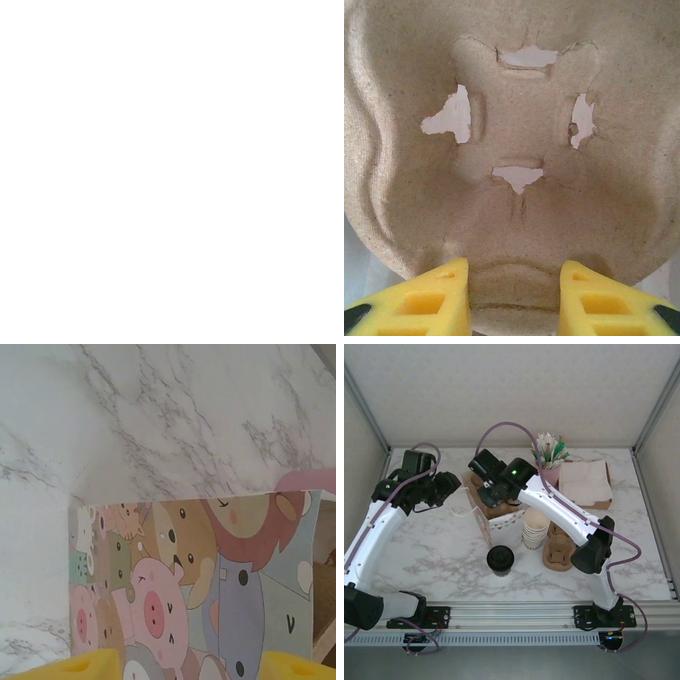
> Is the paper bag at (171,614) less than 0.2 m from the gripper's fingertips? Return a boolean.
true
